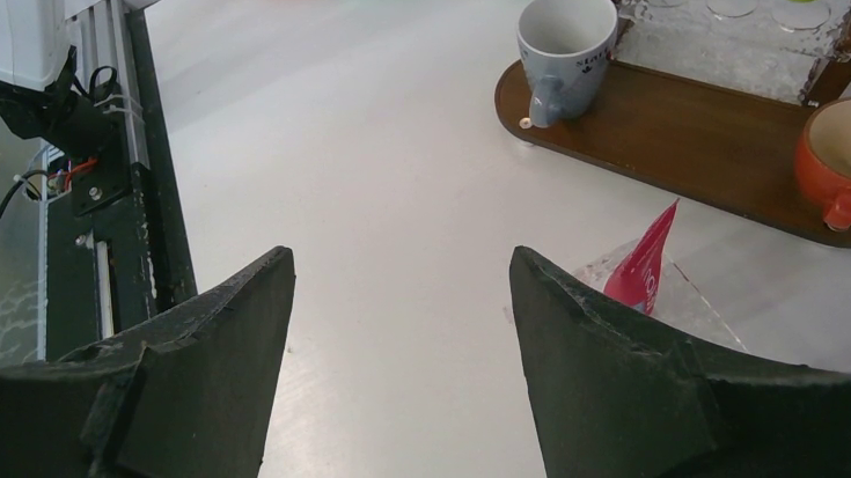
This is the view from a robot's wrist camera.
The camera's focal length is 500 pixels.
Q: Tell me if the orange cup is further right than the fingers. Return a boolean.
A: true
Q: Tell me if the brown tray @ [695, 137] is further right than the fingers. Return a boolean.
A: true
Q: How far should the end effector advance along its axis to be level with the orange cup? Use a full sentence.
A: The forward distance from the fingertips along the approach axis to the orange cup is 13.4 cm.
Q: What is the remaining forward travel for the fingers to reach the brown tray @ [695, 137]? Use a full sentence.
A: Counting only the direction the gripper points, the brown tray @ [695, 137] is ahead of the jaw tips by 19.5 cm.
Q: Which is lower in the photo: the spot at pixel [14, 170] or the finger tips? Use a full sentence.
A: In the photo, the finger tips appear lower than the spot at pixel [14, 170].
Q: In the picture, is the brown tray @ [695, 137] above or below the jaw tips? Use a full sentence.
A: The brown tray @ [695, 137] appears above the jaw tips in the picture.
